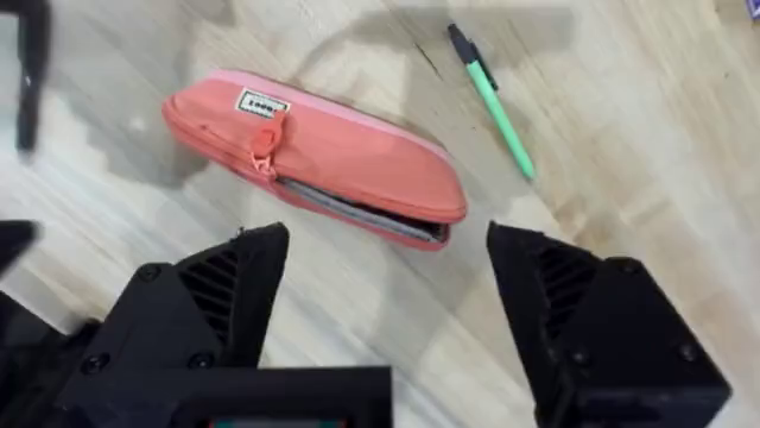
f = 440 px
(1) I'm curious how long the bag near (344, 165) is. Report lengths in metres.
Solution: 0.226 metres.
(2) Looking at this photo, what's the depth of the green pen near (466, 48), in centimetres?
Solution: 34.0 centimetres.
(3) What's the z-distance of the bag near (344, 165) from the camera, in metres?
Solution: 0.304 metres.
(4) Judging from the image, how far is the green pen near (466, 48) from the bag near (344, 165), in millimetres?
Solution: 137 millimetres.
